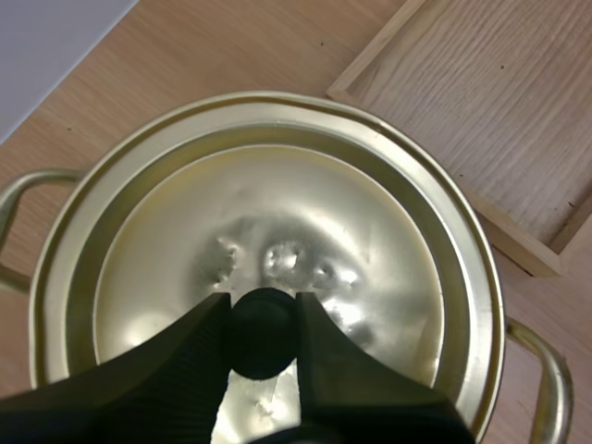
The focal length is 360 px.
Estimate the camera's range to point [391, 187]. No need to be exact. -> Around 14cm.
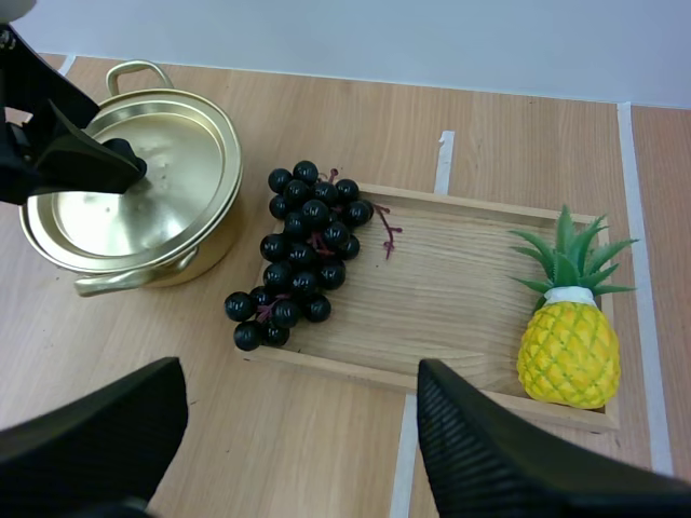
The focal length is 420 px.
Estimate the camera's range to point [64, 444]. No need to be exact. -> Around 7cm.
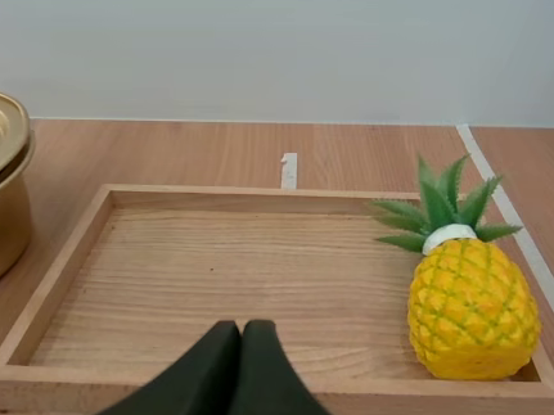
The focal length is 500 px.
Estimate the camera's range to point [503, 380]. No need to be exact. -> Around 22cm.
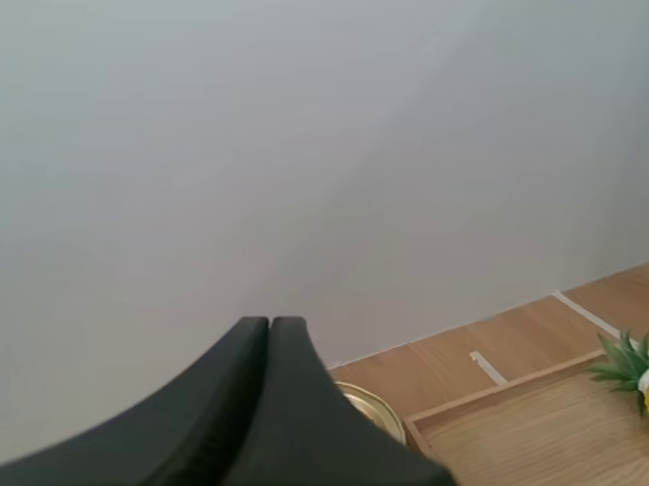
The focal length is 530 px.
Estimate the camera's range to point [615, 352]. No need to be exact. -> Around 52cm.
